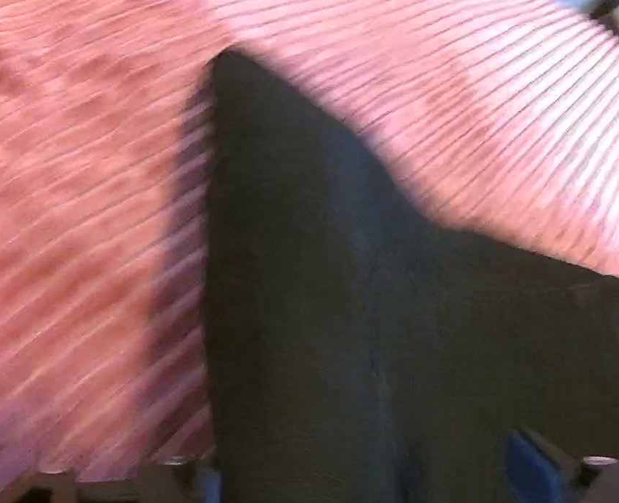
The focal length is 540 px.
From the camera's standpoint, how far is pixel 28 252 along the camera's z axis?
205mm

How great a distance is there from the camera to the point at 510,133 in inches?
14.92

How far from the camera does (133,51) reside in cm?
27.7

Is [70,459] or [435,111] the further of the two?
[435,111]

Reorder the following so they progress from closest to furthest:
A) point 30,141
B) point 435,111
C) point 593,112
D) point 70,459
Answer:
point 70,459
point 30,141
point 435,111
point 593,112

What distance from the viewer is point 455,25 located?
0.428m

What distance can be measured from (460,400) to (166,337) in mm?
123

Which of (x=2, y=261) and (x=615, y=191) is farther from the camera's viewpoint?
(x=615, y=191)

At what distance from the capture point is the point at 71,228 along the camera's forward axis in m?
0.217

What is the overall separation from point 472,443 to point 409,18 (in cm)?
32.8

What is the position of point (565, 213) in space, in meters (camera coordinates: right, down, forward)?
(0.181, -0.030, 0.363)

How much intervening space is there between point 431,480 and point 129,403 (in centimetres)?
11.8

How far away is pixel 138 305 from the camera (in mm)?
214

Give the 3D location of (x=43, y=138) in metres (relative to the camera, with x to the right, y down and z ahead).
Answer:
(-0.125, -0.055, 0.232)

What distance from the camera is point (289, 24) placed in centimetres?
33.7

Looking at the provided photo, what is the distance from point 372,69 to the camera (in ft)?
1.128

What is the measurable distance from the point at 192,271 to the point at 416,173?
149 millimetres

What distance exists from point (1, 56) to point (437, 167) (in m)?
0.261

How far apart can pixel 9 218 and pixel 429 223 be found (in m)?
0.193

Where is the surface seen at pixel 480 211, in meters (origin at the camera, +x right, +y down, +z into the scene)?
(0.102, -0.025, 0.321)

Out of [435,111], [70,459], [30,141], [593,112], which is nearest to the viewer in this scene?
[70,459]

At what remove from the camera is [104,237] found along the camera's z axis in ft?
0.725
